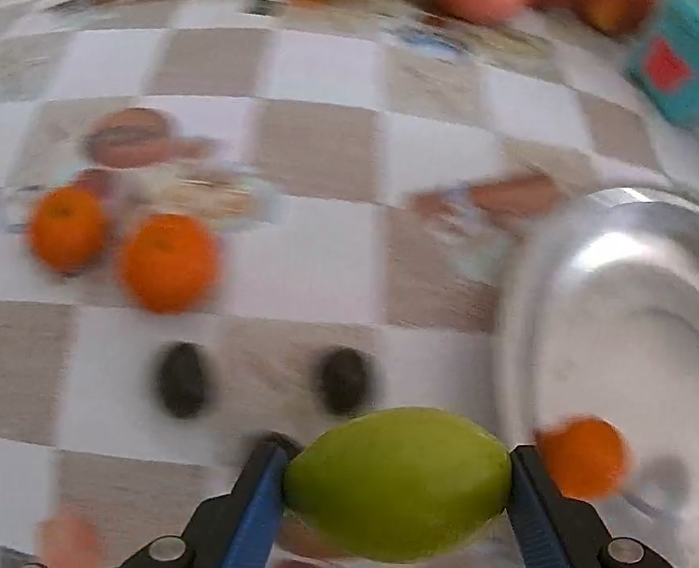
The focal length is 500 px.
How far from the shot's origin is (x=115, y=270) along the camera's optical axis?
8.09 inches

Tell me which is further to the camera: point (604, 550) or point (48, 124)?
point (48, 124)

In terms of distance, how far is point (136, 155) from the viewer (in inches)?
9.13

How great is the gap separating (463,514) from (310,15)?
30.5 centimetres

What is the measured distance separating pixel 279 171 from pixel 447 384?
12.8 cm

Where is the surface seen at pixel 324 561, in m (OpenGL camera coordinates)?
(-0.011, -0.104, -0.167)

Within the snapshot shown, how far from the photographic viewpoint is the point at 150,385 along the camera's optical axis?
0.613 feet

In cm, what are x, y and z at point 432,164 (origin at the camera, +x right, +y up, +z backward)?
(4.3, 6.3, -25.4)

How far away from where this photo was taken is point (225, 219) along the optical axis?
22.3 centimetres

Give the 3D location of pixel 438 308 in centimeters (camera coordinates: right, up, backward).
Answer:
(4.0, -1.1, -21.9)

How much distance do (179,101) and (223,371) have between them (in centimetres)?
15.2

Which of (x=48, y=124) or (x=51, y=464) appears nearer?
(x=51, y=464)

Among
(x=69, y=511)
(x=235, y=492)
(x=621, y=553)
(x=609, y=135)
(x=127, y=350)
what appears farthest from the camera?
(x=609, y=135)

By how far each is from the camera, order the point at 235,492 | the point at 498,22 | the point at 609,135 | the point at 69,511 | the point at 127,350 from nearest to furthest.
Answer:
the point at 235,492, the point at 69,511, the point at 127,350, the point at 609,135, the point at 498,22

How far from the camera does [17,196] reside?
0.701 feet

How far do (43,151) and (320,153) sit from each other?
15.3cm

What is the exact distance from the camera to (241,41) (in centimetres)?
27.4

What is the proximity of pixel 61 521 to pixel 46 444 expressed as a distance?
0.104ft

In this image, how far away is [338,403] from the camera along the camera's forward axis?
181 millimetres

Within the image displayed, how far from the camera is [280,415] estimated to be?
19.0 cm

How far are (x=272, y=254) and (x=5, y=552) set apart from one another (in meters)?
0.177

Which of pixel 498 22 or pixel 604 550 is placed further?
pixel 498 22

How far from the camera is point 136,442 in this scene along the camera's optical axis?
0.176 metres
